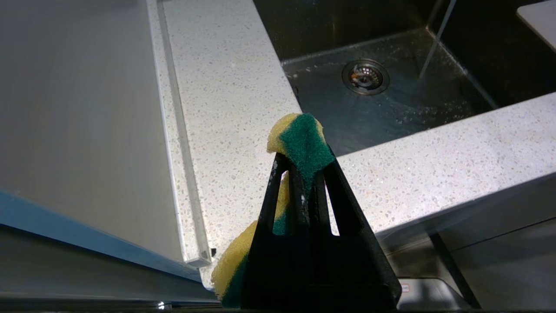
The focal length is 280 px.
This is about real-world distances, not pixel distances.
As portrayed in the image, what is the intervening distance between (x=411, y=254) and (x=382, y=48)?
755mm

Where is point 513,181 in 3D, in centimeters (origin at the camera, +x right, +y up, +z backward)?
(26.8, -2.3, -31.8)

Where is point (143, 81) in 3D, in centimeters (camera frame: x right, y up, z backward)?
(-14.5, 8.6, -30.4)

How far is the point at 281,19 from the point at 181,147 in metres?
0.43

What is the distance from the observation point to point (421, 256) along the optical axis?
1049 millimetres

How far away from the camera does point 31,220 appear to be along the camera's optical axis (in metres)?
0.12

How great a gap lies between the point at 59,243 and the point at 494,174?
1.325ft

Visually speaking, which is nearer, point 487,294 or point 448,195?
point 448,195

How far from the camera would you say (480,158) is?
0.33 metres

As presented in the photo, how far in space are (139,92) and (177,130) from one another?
59mm

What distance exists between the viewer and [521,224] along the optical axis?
693 mm

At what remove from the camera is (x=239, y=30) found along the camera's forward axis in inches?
18.55

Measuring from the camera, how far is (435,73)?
2.259 ft

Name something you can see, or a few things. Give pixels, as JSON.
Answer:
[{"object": "sponge", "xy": [299, 139]}]

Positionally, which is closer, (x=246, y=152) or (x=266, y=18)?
(x=246, y=152)

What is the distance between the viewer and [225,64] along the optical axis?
0.43m

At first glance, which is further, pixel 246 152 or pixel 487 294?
pixel 487 294

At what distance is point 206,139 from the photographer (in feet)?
1.19
